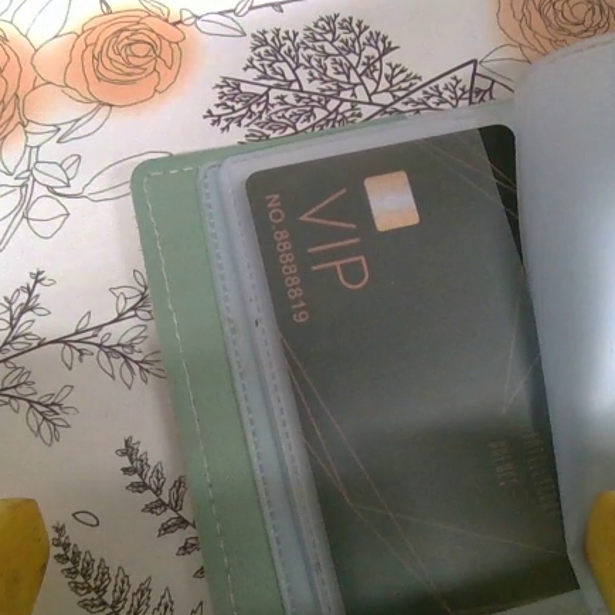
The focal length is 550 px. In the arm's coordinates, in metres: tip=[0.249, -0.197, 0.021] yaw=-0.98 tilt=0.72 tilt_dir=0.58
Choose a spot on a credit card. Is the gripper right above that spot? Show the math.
Credit card: at (390, 245)
Spot straight below the gripper: (318, 520)
Gap right in the picture ~ 0.014 m
Gap up in the picture ~ 0.048 m
Picture right, in the arm's axes = (cos(yaw), sin(yaw)) = (cos(-0.98), sin(-0.98)) = (0.557, -0.830)
Picture up, in the arm's axes = (-sin(yaw), cos(yaw)) = (0.830, 0.557)
Move = gap right * picture right + gap up * picture up = 0.014 * (0.557, -0.830) + 0.048 * (0.830, 0.557) = (0.048, 0.015) m
Goal = tip + move = (0.249, -0.197) + (0.048, 0.015) = (0.297, -0.182) m
Distance to move = sqrt(0.048**2 + 0.015**2) = 0.050 m
Lined up (within 0.02 m)? 0.050 >= 0.02, so no
